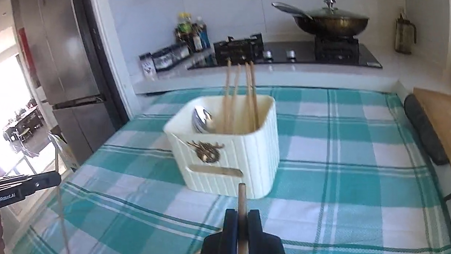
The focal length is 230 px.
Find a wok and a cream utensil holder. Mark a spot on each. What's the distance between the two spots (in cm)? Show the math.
Wok: at (329, 21), depth: about 64.5 cm
Cream utensil holder: at (212, 162), depth: about 32.9 cm
Offset across the image: about 59.2 cm
Depth offset = 64.5 - 32.9 = 31.6 cm
Straight-line distance = sqrt(offset across the image^2 + depth offset^2) = sqrt(59.2^2 + 31.6^2) = 67.1 cm
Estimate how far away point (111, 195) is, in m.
0.415
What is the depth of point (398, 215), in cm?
27.2
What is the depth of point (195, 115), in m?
0.405
